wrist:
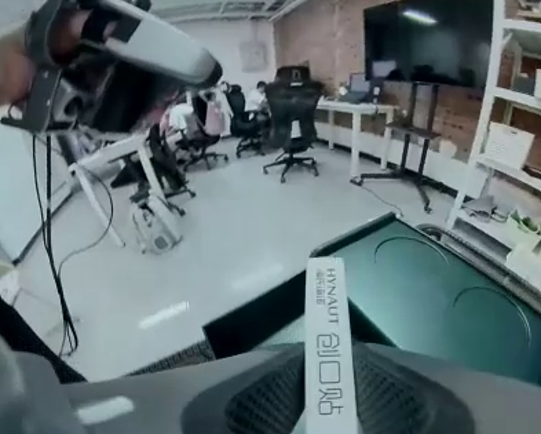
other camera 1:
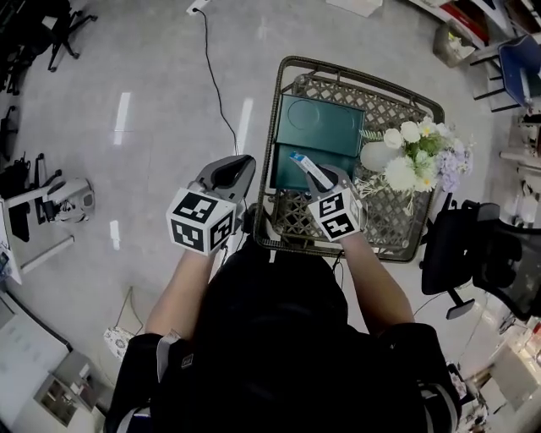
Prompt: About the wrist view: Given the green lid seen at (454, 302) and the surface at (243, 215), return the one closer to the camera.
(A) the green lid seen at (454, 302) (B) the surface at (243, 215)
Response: A

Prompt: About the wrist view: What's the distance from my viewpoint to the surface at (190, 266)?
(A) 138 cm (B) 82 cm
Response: A

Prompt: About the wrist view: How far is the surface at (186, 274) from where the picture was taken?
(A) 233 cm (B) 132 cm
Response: B

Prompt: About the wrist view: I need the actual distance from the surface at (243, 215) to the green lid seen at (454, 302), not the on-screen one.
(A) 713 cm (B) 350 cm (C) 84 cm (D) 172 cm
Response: D

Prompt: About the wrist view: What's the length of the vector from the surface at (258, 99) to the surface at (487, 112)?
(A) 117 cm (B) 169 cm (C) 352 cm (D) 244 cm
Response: C

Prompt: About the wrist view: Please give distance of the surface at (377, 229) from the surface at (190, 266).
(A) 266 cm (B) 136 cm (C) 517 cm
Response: B

